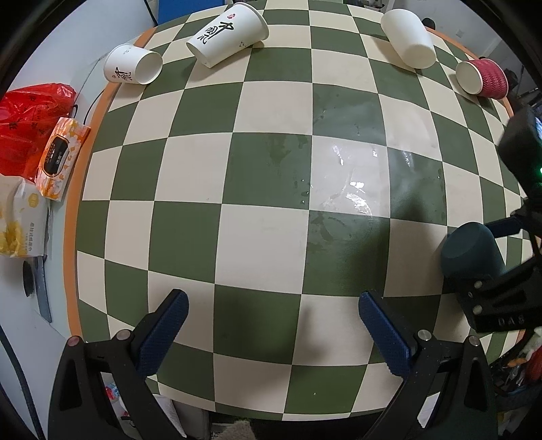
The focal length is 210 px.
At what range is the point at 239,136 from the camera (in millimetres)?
194

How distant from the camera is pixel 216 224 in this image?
0.620 ft

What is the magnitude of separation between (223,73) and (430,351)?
310mm

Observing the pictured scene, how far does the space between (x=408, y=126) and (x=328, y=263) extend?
0.183 m

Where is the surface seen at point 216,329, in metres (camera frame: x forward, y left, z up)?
(0.182, 0.055, -0.098)

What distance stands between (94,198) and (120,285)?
0.421 ft

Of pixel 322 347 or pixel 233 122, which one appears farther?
pixel 233 122

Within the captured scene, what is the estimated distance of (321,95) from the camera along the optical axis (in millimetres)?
190

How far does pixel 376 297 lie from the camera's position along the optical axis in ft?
0.309

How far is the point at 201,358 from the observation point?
7.11 inches

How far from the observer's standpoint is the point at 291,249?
7.15 inches

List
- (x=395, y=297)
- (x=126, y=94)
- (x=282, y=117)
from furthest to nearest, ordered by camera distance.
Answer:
(x=126, y=94)
(x=282, y=117)
(x=395, y=297)

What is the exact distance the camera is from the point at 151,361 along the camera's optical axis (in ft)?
0.200

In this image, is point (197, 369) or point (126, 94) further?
point (126, 94)

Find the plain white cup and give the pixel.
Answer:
(408, 37)

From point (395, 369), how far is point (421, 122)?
0.258m

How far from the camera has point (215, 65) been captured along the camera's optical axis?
0.205 metres

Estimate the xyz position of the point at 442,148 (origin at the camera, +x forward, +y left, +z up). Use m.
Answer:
(0.174, -0.206, 0.098)
